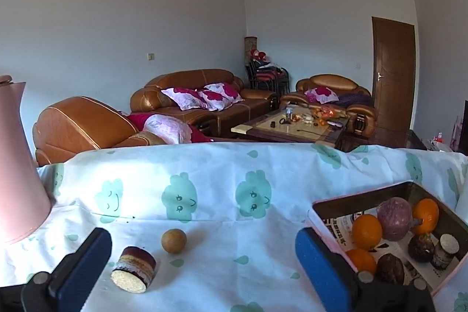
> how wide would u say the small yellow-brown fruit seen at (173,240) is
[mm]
25 mm
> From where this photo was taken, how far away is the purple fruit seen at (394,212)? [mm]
175 mm
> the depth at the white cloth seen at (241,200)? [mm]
274 mm
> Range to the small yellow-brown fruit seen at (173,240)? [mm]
215 mm
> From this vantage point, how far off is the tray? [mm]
223 mm
